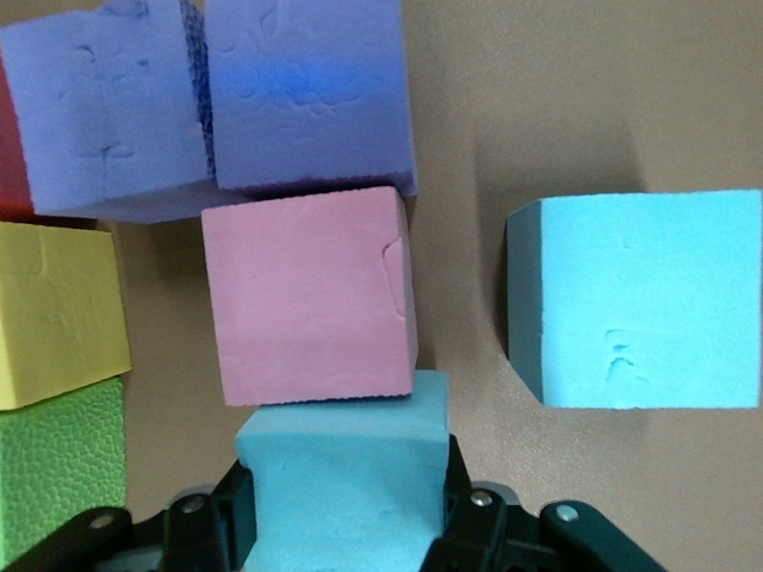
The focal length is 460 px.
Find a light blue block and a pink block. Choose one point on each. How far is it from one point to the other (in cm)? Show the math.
Light blue block: at (634, 288), depth ~ 13.1 cm
Pink block: at (311, 286), depth ~ 13.9 cm
Difference in the image plane ~ 9.3 cm
Depth difference = 13.9 - 13.1 = 0.8 cm
Straight-line distance = sqrt(difference in the image plane**2 + depth difference**2) = sqrt(9.3**2 + 0.8**2) = 9.3 cm
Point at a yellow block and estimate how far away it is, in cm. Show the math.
Pixel: (62, 315)
Edges: (65, 229), (65, 391)
Size in the image = 391 - 229 = 162 px
True size ~ 6.3 cm
Distance from the camera = focal length * true size / size in the image = 460 * 6.3 / 162 = 17.9 cm
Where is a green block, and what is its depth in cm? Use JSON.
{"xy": [62, 443], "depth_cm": 18.0}
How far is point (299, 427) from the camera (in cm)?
12.7
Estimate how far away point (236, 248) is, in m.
0.14
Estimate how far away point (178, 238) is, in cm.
20.6
